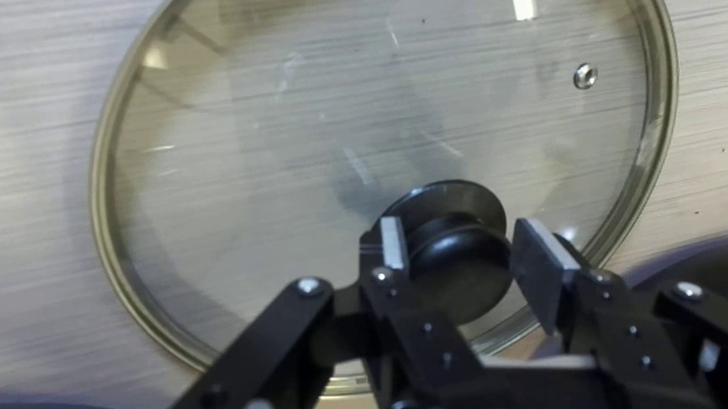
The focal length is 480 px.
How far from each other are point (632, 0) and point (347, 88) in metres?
0.119

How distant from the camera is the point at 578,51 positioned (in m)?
0.198

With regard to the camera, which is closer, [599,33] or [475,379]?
[475,379]

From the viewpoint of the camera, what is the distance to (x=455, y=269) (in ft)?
0.539

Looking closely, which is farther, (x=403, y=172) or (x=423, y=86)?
(x=403, y=172)

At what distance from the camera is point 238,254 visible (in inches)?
8.28

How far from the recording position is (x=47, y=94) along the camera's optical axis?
158 millimetres

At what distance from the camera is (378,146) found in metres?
0.198

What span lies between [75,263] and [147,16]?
0.336 feet

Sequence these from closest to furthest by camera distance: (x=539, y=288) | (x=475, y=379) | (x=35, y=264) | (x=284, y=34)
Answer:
(x=475, y=379)
(x=539, y=288)
(x=284, y=34)
(x=35, y=264)

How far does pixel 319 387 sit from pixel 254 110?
102 millimetres

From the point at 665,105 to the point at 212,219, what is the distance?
8.19 inches

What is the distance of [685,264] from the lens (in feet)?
0.944

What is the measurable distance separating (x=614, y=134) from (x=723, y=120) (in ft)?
0.213

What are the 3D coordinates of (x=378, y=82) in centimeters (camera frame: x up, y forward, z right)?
(4.6, 18.3, 0.5)

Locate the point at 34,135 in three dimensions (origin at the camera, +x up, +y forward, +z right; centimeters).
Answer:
(2.3, 16.3, -11.0)

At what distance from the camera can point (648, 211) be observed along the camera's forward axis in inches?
10.45

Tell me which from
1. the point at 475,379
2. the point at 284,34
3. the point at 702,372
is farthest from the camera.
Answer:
the point at 284,34

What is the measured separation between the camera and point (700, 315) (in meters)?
0.109

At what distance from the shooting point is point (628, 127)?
0.748ft

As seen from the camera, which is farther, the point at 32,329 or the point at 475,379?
the point at 32,329

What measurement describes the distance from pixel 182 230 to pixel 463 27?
13.6 cm

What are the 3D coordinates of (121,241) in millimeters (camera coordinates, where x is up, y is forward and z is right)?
(-14, 191, -95)
